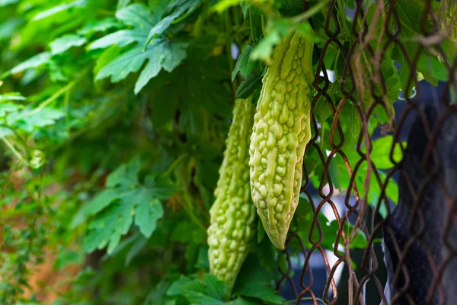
The photo places the green leaf located at (x=138, y=53) at a depth of 0.717 metres.
The z-distance from the camera to the small bitter gourd located at (x=281, y=133) is 0.560 metres.
distance from the small bitter gourd located at (x=281, y=133) to the green leaf located at (x=138, y=53) is roughly 0.224 metres
The spot at (x=220, y=83) and the spot at (x=105, y=214) sit about 0.195 metres from each other.
From where the picture was taken, the spot at (x=285, y=210) is about 0.567 metres away.
The spot at (x=220, y=83) has a depth from the camera of 0.789 metres.
From the lens, the spot at (x=105, y=214) is about 0.783 metres away.
